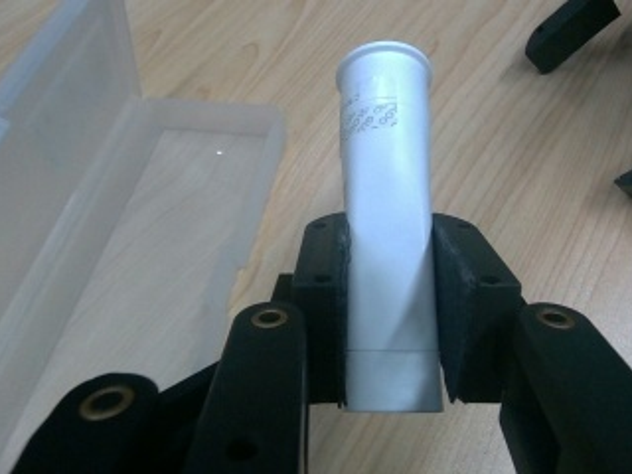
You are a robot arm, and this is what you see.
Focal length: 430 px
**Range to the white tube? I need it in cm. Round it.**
10

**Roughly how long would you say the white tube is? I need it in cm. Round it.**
9

